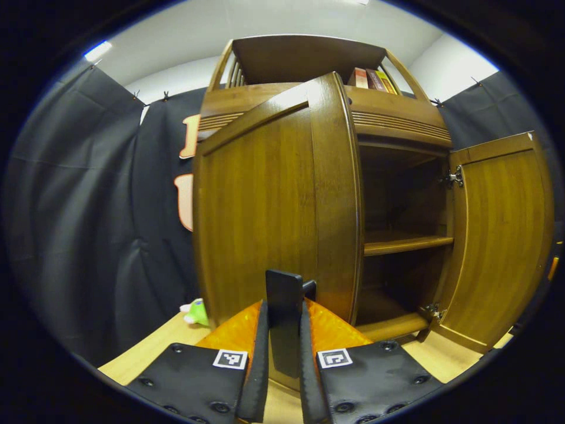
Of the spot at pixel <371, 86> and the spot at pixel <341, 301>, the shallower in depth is the spot at pixel <341, 301>.
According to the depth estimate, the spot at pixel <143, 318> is 61.3 centimeters from the camera.
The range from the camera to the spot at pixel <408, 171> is 49.1 centimeters.
